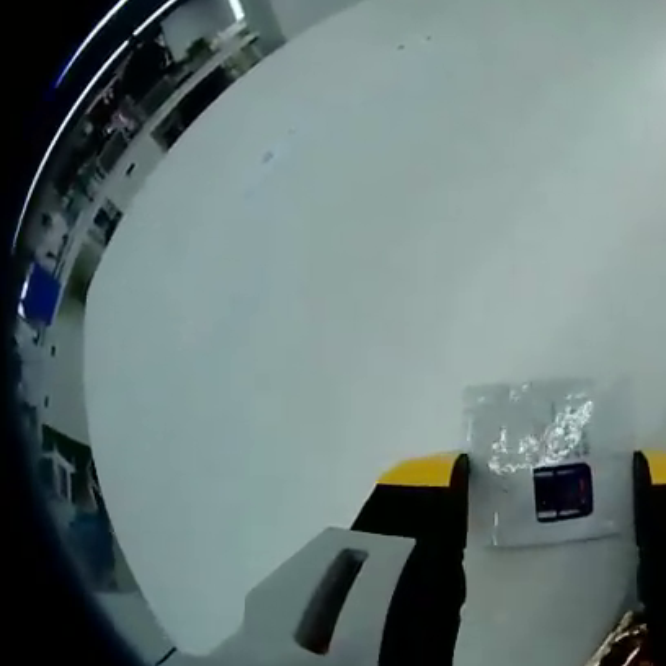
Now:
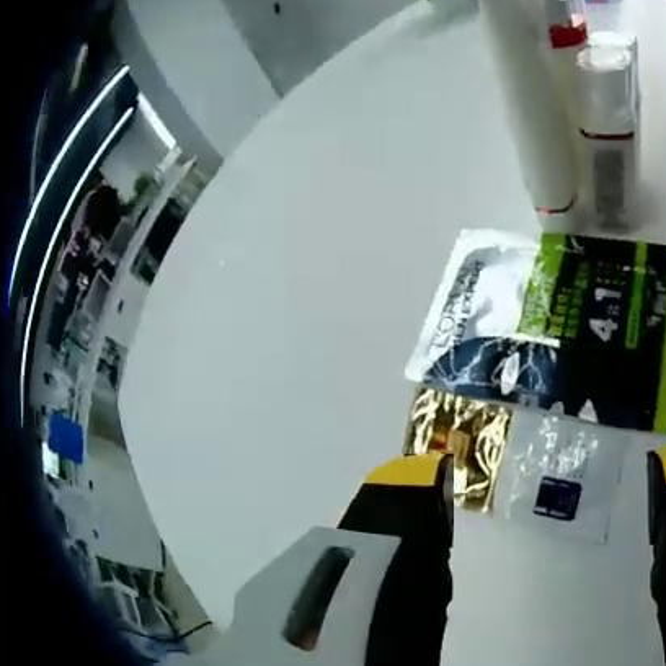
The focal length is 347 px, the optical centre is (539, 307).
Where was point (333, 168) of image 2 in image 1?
[455, 99]
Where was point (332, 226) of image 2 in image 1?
[451, 208]
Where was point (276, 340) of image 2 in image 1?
[308, 405]
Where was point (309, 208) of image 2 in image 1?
[402, 149]
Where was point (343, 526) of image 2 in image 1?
on the gripper
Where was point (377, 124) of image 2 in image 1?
[536, 61]
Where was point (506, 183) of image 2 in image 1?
out of view
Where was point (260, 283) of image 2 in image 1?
[285, 256]
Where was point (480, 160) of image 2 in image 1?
out of view
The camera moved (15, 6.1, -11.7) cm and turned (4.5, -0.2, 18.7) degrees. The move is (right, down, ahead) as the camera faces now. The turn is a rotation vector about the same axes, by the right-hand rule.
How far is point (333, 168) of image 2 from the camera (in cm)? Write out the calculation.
In image 1: (455, 99)
Lens distortion: too large to triangulate
Depth by eye ≈ 35.5 cm
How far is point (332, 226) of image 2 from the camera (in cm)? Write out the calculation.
In image 1: (451, 208)
Lens distortion: too large to triangulate
Depth by eye ≈ 29.8 cm
